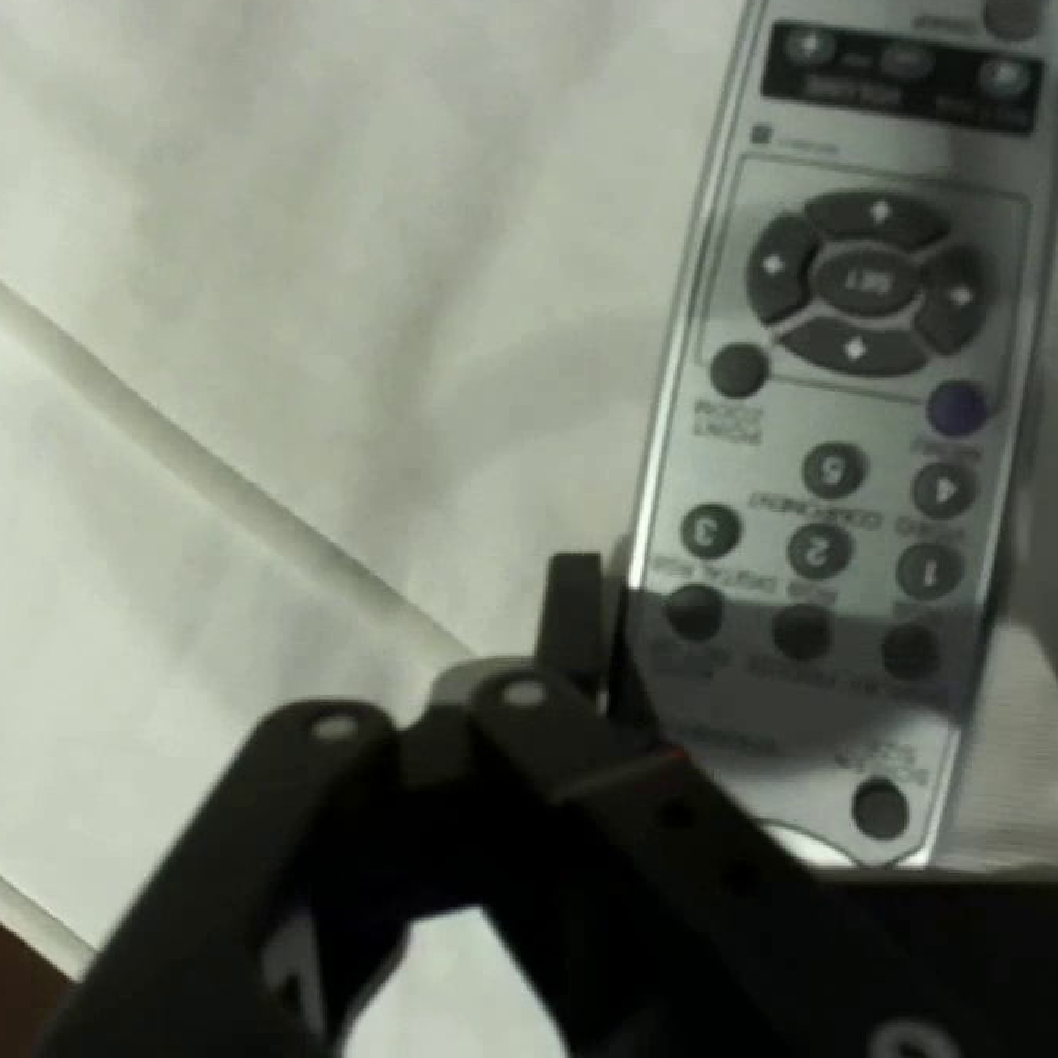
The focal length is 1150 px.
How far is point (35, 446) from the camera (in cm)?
19.5
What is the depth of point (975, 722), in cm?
16.2
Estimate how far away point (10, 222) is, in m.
0.192
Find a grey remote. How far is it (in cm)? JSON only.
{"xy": [860, 319], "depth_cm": 14.6}
